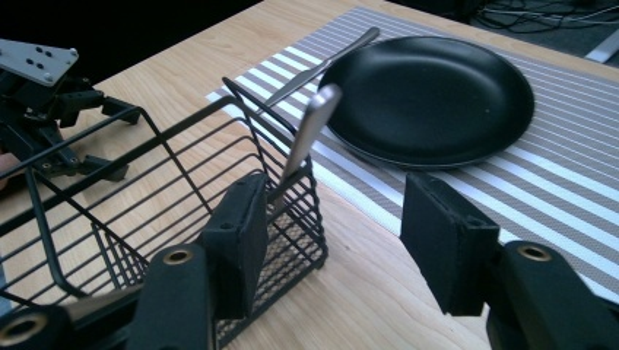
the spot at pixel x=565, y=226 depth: 24.6 centimetres
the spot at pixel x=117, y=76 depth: 47.6 centimetres
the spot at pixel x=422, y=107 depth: 33.8 centimetres
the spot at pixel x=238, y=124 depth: 37.1 centimetres
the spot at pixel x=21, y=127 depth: 28.6 centimetres
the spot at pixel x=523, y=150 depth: 29.5 centimetres
